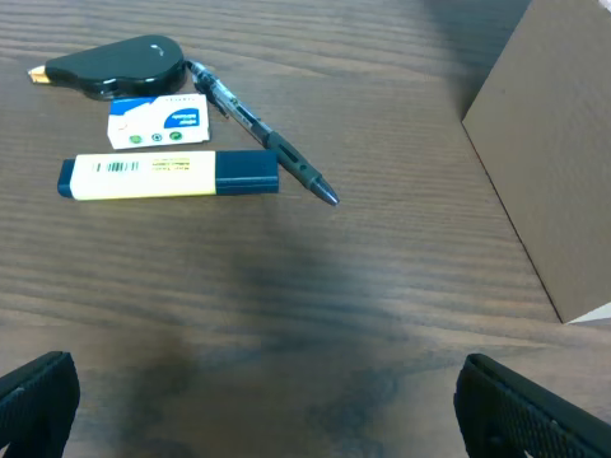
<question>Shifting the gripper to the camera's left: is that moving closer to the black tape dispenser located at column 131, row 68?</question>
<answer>yes</answer>
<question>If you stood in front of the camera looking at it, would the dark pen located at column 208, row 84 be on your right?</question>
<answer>yes</answer>
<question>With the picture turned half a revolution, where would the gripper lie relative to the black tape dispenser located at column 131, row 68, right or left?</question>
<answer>left</answer>
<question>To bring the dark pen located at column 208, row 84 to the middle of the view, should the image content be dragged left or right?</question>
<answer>right</answer>
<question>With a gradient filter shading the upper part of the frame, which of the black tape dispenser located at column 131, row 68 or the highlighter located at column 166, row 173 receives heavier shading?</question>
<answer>the black tape dispenser</answer>
